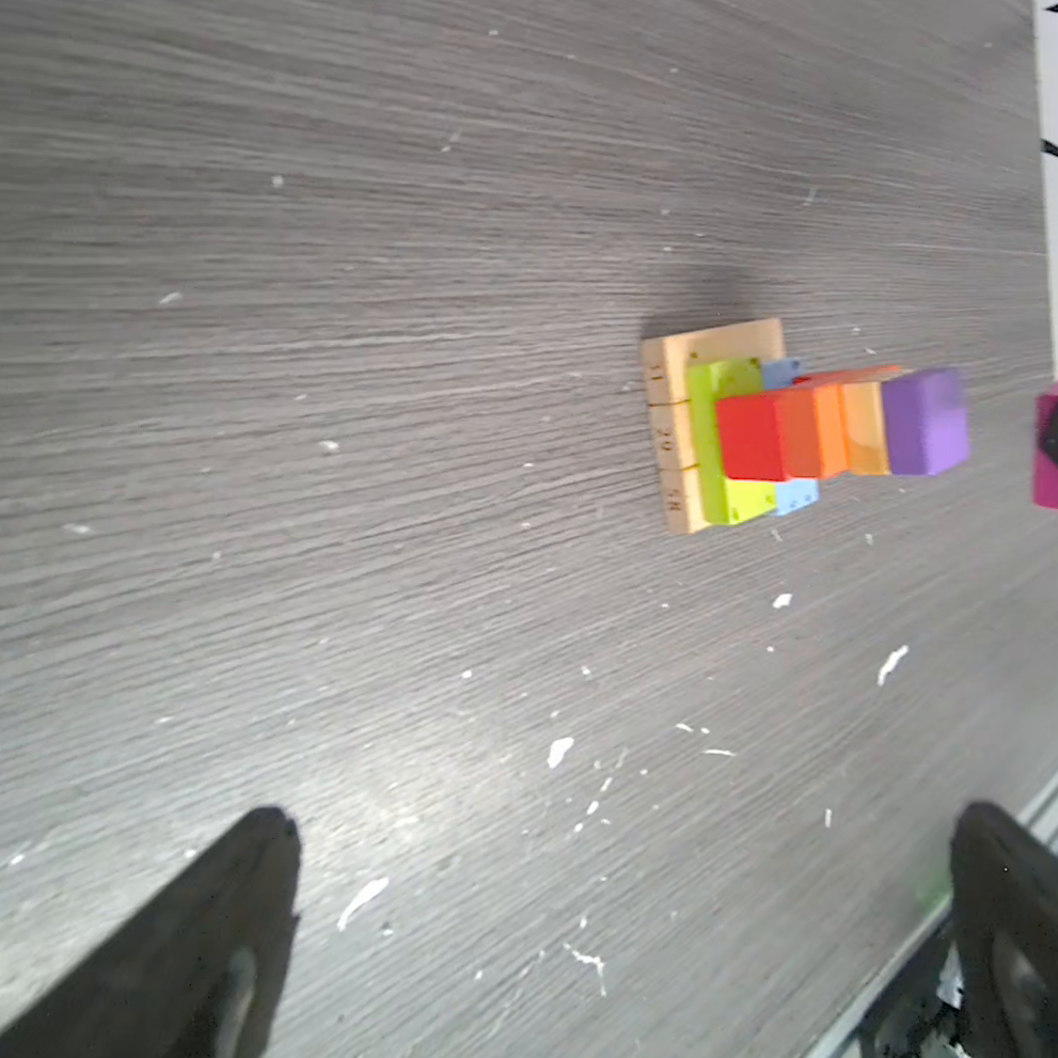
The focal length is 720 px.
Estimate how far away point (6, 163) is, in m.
0.161
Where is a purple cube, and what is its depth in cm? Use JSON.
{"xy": [921, 400], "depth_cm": 22.6}
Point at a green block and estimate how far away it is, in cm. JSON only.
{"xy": [736, 499], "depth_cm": 28.0}
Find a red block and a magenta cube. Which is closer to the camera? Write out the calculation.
Red block: at (751, 413), depth ≈ 26.1 cm
Magenta cube: at (1056, 493), depth ≈ 19.7 cm
Depths: 19.7 < 26.1
Answer: magenta cube
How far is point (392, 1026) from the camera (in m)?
0.216
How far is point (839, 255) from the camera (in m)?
0.381
